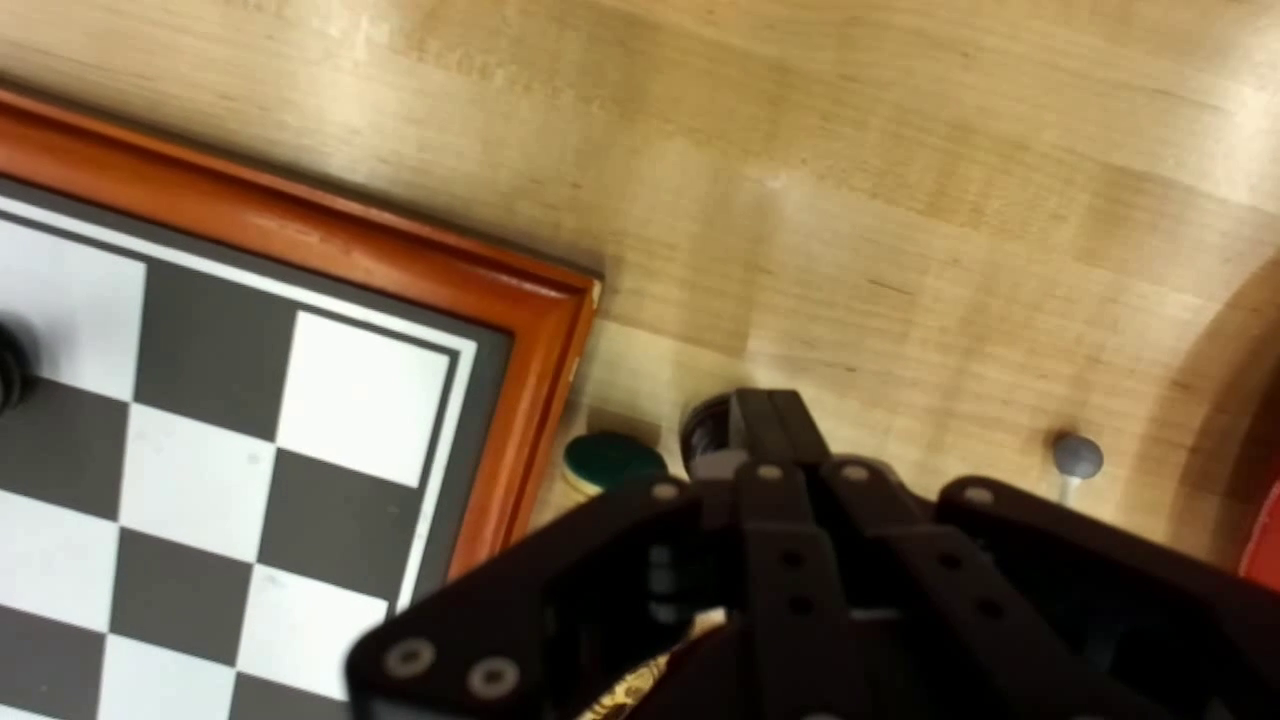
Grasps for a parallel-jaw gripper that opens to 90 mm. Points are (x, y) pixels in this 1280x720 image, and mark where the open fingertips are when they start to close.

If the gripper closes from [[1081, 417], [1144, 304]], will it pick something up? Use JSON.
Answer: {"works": false, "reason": "misses"}

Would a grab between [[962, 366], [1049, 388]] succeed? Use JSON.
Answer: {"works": false, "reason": "misses"}

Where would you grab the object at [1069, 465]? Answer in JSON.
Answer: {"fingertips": [[1014, 444], [1114, 473]]}

